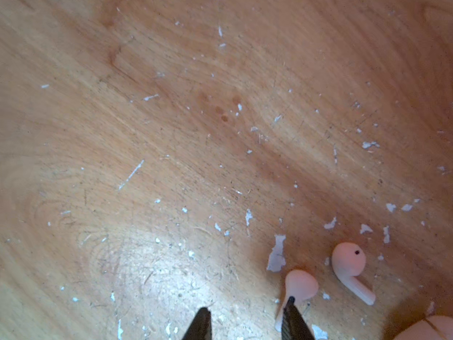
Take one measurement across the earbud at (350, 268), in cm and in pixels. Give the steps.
Real size ≈ 2.7 cm
Opposite edges: (344, 242), (357, 295)
Apparent size = √((357 - 344)² + (295 - 242)²) = 55 px
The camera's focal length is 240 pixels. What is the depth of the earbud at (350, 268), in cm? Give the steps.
Depth = focal length · real size / apparent size = 240 · 2.7 / 55 = 11.8 cm
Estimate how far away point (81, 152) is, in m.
0.15
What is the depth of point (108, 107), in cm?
14.5
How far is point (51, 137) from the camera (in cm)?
14.8
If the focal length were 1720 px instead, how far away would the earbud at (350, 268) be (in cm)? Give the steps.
Depth = focal length · real size / apparent size = 1720 · 2.7 / 55 = 84.4 cm
